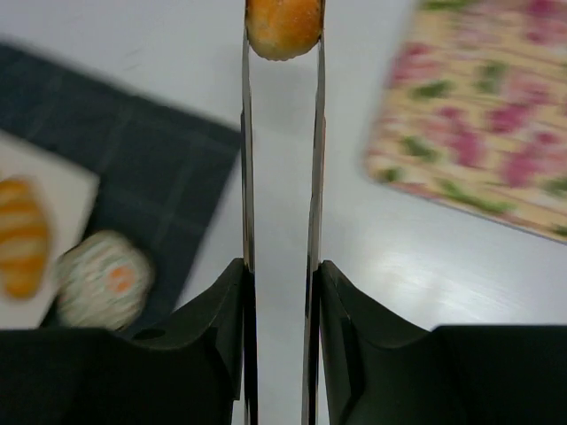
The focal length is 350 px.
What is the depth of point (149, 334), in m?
0.072
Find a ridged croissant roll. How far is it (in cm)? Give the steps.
Location: (24, 230)
Edges: (24, 181), (24, 297)
Size in pixels = 297 - 181 = 116 px
Real size: about 13.0 cm
Depth = focal length * real size / size in pixels = 350 * 13.0 / 116 = 39.2 cm
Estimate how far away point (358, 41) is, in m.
0.359
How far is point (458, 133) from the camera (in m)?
0.332
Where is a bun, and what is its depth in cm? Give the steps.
Location: (284, 28)
Edges: (247, 30), (322, 30)
Size in pixels = 322 - 247 = 75 px
Real size: about 3.5 cm
Depth = focal length * real size / size in pixels = 350 * 3.5 / 75 = 16.3 cm
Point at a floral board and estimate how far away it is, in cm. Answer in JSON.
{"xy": [469, 130], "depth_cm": 33.1}
